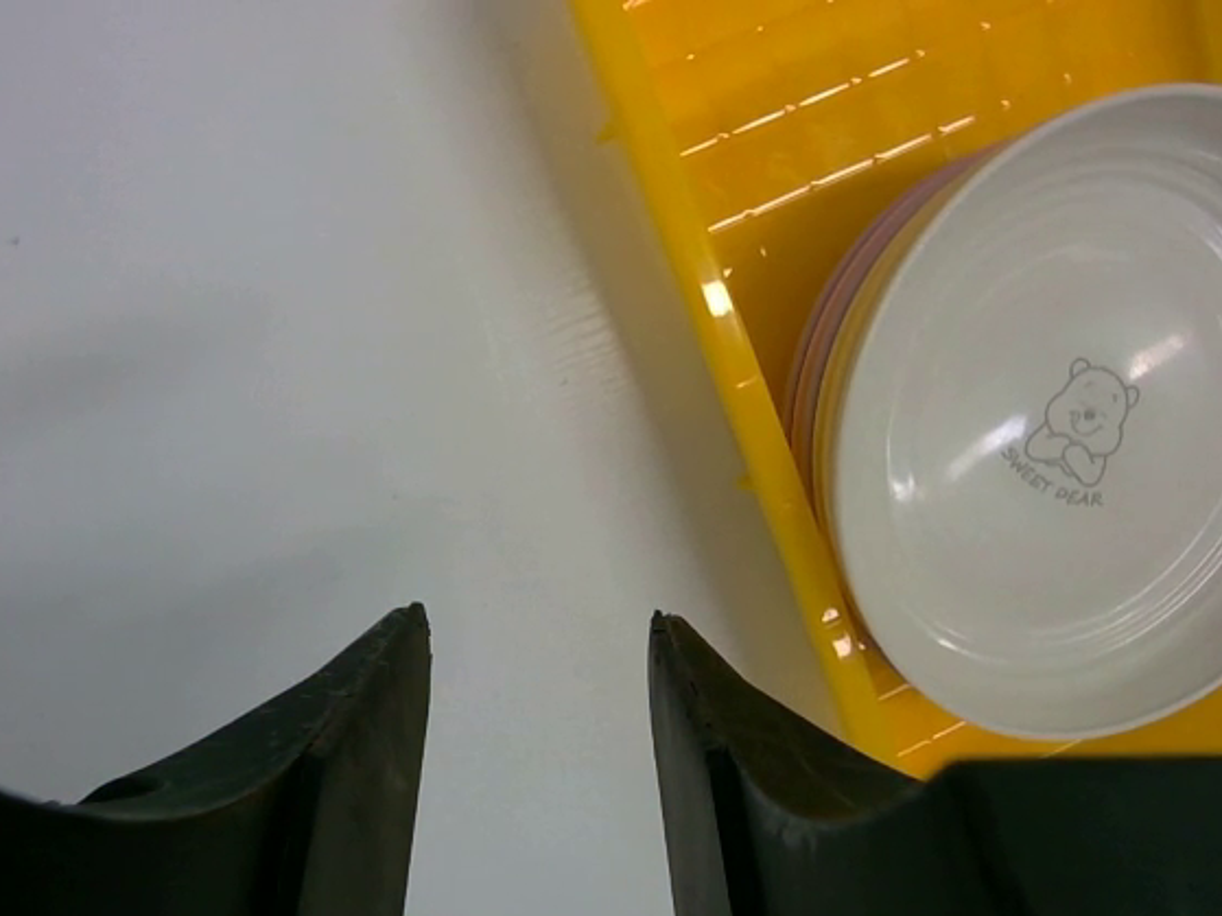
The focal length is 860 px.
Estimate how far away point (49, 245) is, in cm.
26.6
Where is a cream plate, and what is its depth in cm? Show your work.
Position in the image: (1056, 416)
Endpoints: (1052, 123), (1052, 735)
Size in pixels = 735 - 123 = 612 px
Physical size: about 18.4 cm
Depth = focal length * physical size / size in pixels = 860 * 18.4 / 612 = 25.9 cm
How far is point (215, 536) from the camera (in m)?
0.292
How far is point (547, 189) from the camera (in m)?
0.286
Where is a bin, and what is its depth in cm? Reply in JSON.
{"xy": [750, 263], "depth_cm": 30.0}
